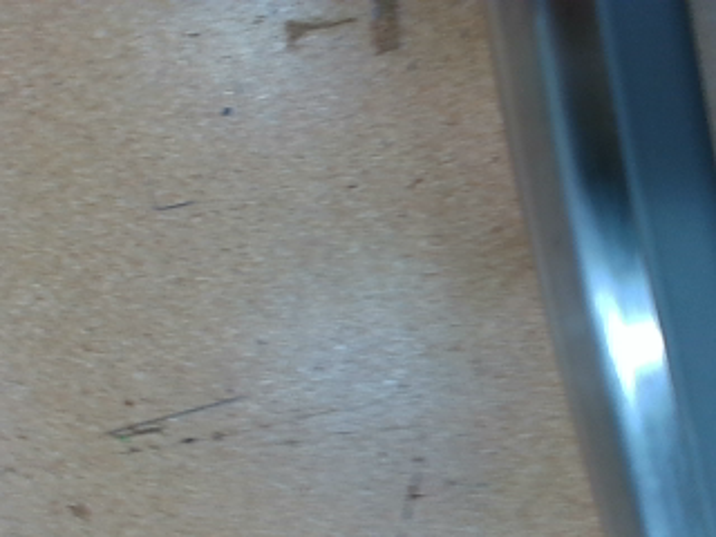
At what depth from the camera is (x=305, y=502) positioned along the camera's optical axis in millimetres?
293

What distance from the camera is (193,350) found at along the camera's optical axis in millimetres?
291

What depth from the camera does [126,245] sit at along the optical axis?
0.289 meters

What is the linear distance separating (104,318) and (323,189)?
108 millimetres

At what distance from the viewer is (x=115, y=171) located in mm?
287

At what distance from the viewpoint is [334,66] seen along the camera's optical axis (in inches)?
11.07

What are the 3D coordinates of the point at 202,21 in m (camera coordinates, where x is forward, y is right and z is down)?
(0.282, -0.068, -0.100)

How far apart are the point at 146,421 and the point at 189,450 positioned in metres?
0.022

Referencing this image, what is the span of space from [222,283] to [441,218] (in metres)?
0.096

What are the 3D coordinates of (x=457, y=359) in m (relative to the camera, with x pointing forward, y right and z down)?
(0.286, 0.037, 0.039)

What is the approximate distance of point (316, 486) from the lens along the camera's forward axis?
0.292 metres

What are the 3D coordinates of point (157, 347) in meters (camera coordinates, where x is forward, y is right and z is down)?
(0.291, -0.089, 0.035)

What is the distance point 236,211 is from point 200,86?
0.053m

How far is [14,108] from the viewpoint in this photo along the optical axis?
0.287m

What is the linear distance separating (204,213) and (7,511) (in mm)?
156

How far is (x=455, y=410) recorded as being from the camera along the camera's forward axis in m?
0.288

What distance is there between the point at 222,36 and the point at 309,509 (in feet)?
0.658

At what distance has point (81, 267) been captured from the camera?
0.952 ft
